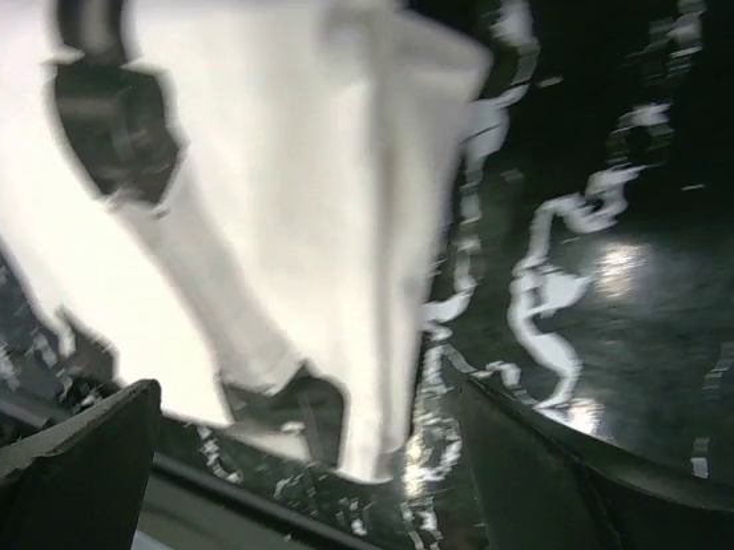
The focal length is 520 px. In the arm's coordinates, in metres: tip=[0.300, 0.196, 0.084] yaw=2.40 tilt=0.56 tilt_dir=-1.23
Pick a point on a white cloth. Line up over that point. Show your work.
White cloth: at (322, 109)
Spot straight below the gripper: (376, 307)
Error right in the picture ~ -0.017 m
Error up in the picture ~ 0.067 m
Picture right, in the arm's axes = (cos(yaw), sin(yaw)) = (cos(2.40), sin(2.40)) = (-0.737, 0.675)
Picture up, in the arm's axes = (-sin(yaw), cos(yaw)) = (-0.675, -0.737)
Move = error right * picture right + error up * picture up = -0.017 * (-0.737, 0.675) + 0.067 * (-0.675, -0.737) = (-0.033, -0.061) m
New position = tip + move = (0.300, 0.196) + (-0.033, -0.061) = (0.267, 0.135) m
Distance to move = sqrt((-0.033)**2 + (-0.061)**2) = 0.069 m
Lined up before moving (within 0.02 m)? 0.069 >= 0.02, so no
